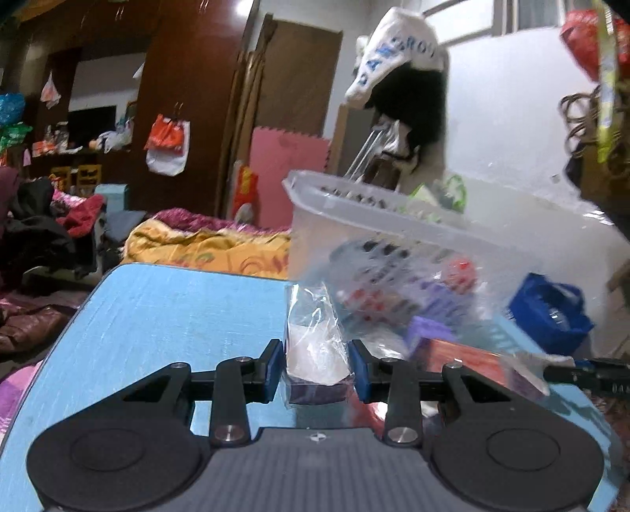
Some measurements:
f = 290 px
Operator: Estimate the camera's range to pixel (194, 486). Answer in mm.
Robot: 40 millimetres
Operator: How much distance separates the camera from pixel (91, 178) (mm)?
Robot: 1858 millimetres
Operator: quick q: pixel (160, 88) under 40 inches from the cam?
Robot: no
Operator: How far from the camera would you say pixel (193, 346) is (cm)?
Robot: 21.5 centimetres
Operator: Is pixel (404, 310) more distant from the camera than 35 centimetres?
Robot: no
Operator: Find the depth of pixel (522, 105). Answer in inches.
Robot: 27.7 inches
